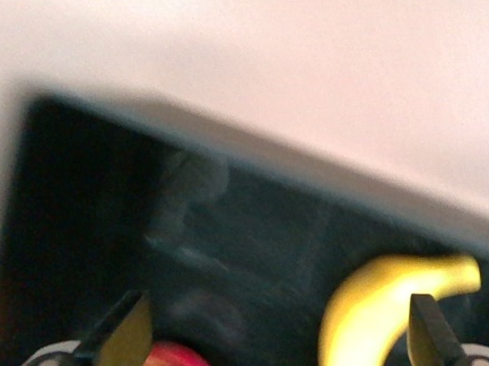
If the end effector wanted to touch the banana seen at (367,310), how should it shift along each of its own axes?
44 millimeters right; 35 millimeters down; 81 millimeters forward
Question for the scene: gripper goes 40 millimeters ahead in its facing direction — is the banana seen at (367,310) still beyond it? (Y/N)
Y
